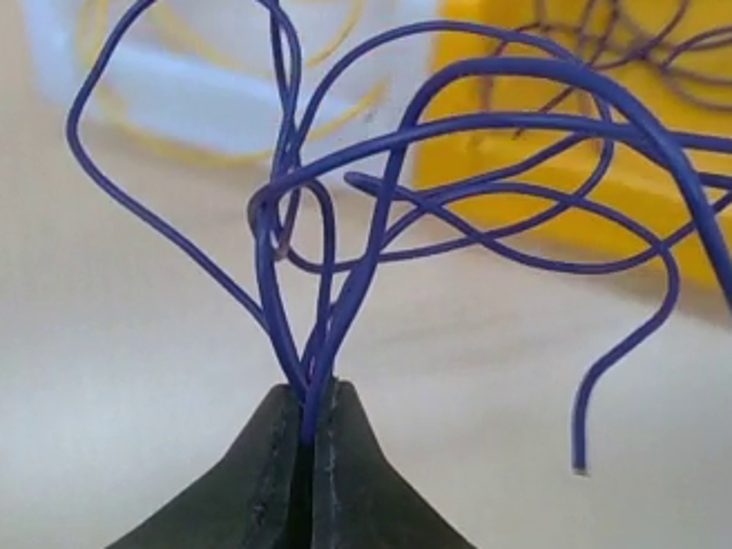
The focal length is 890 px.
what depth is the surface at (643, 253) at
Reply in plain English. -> Estimated at 0.250 m.
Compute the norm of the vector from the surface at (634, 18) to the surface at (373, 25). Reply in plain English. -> Close to 0.083 m.
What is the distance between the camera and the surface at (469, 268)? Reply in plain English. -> Around 0.278 m.
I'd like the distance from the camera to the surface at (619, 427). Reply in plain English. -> Roughly 0.266 m.
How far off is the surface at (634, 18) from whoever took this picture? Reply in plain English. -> Estimated at 0.281 m.
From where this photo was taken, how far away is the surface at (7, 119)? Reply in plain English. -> Its depth is about 0.305 m.
